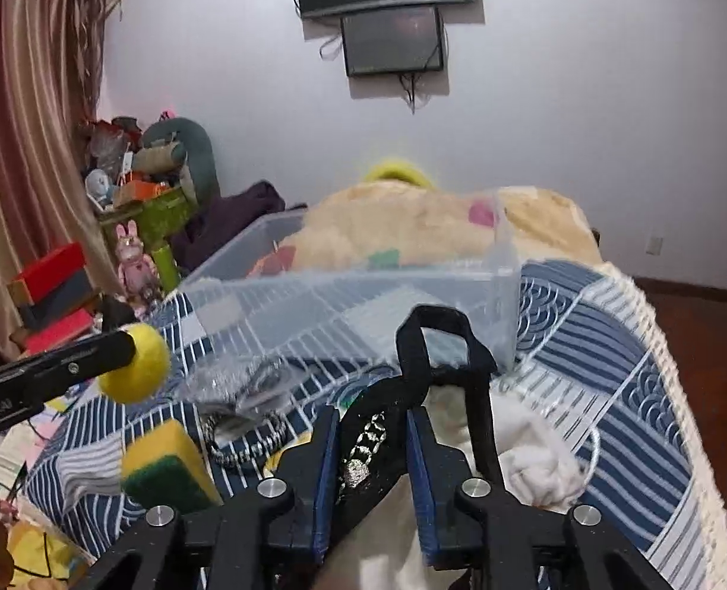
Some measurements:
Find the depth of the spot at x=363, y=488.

The depth of the spot at x=363, y=488 is 9.2 centimeters.

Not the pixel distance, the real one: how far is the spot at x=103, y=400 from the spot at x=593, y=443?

Going straight from the spot at x=103, y=400 to the spot at x=593, y=443 covers 40.8 centimeters.

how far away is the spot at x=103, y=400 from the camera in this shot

Seen from the camera, the spot at x=103, y=400 lies at a depth of 28.8 centimeters.

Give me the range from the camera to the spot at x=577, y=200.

From the lens, the spot at x=577, y=200 is about 140.1 centimeters away.

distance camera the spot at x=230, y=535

The camera is separated from the spot at x=230, y=535 by 5.7 centimeters.

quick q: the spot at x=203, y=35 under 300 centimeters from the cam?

yes

